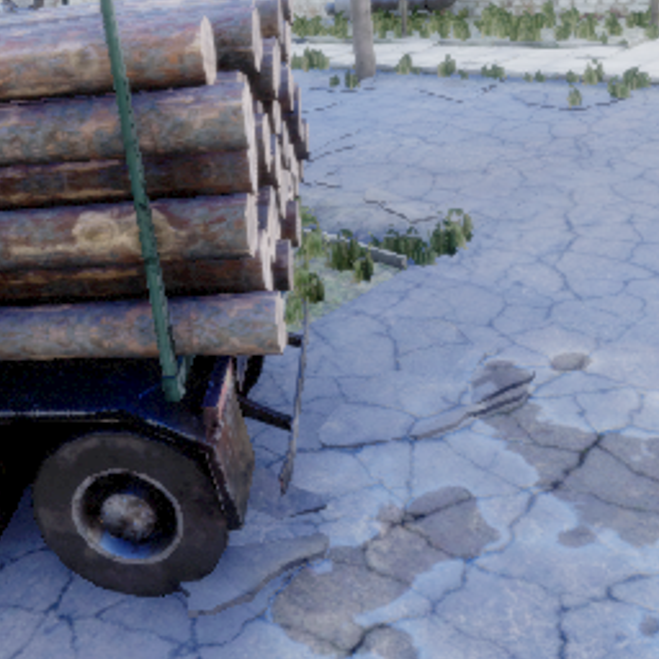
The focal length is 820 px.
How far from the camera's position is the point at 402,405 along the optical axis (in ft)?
23.9

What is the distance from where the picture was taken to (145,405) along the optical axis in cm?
498

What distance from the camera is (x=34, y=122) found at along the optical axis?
386cm

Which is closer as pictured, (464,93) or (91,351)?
(91,351)

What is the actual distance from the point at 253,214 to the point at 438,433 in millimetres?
3234

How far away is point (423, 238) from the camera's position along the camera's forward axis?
10.5m

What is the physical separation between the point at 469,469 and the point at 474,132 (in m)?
9.10

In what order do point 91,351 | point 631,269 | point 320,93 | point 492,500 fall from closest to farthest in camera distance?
point 91,351
point 492,500
point 631,269
point 320,93

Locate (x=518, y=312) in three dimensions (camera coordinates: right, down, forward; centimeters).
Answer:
(178, -26, 862)

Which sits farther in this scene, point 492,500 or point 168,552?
point 492,500

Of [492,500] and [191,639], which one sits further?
[492,500]

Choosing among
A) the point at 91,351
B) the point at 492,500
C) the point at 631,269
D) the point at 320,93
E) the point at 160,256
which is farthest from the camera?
the point at 320,93

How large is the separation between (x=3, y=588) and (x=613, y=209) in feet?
27.2

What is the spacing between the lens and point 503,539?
5.95 meters

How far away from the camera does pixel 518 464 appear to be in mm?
6601

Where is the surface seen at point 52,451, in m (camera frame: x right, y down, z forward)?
(-1.74, 0.73, 5.11)

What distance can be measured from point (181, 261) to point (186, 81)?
963mm

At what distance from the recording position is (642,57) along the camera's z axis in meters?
18.2

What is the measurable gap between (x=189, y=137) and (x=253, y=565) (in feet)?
9.95

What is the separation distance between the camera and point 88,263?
4216 millimetres

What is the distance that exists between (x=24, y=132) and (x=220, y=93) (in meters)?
1.02

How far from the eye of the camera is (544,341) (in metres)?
8.12

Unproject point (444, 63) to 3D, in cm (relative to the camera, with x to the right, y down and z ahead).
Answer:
(251, -613, 1851)
